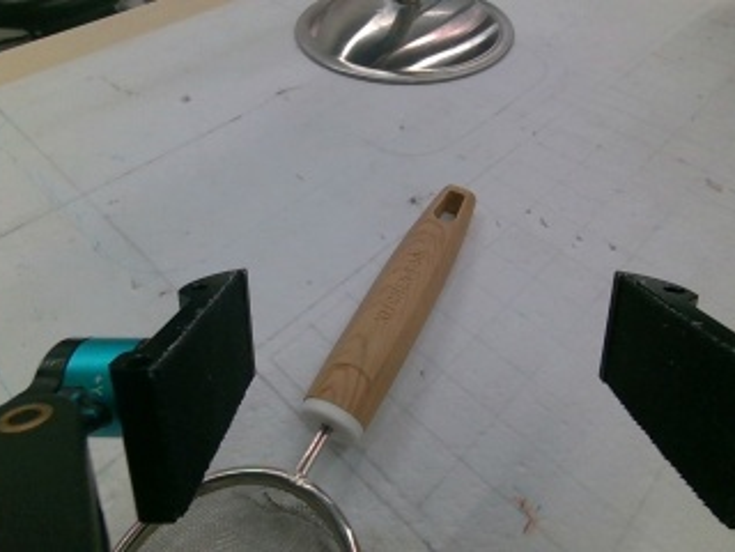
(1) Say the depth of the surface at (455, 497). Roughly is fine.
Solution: 15 cm
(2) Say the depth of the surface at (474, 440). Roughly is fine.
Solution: 16 cm
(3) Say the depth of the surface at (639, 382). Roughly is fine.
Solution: 9 cm
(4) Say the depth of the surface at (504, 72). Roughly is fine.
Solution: 31 cm
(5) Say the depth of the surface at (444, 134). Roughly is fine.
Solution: 27 cm
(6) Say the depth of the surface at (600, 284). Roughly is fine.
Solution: 20 cm
